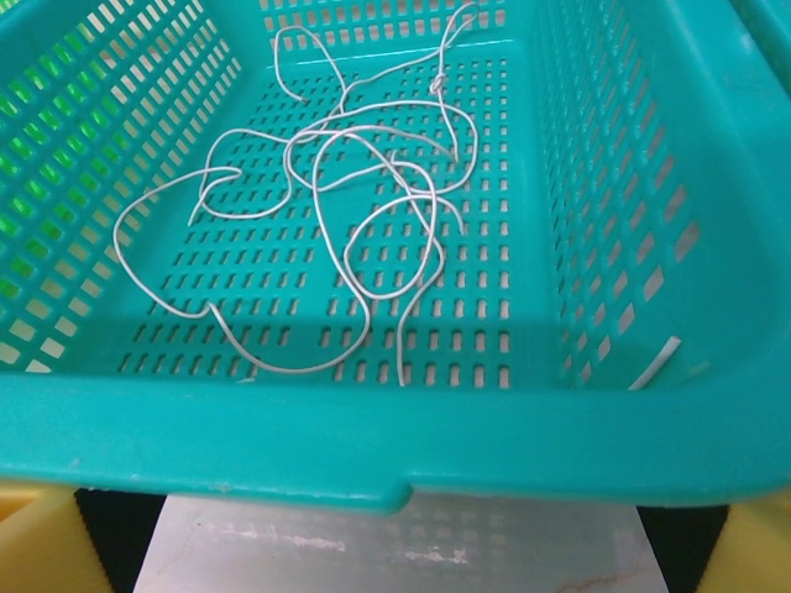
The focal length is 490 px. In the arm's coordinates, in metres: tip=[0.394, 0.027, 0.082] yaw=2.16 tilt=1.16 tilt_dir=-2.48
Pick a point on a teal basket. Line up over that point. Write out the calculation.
Teal basket: at (624, 204)
Spot straight below the gripper: (400, 470)
Offset right in the picture ≈ 0.060 m
Offset up in the picture ≈ 0.067 m
Picture right, in the arm's axes = (cos(yaw), sin(yaw)) = (cos(2.16), sin(2.16)) = (-0.556, 0.831)
Picture up, in the arm's axes = (-sin(yaw), cos(yaw)) = (-0.831, -0.556)
Move = offset right * picture right + offset up * picture up = 0.060 * (-0.556, 0.831) + 0.067 * (-0.831, -0.556) = (-0.089, 0.013) m
Goal = tip + move = (0.394, 0.027) + (-0.089, 0.013) = (0.305, 0.040) m
Distance to move = sqrt((-0.089)^2 + 0.013^2) = 0.090 m
Already lined up (within 0.02 m)? 0.090 >= 0.02, so no
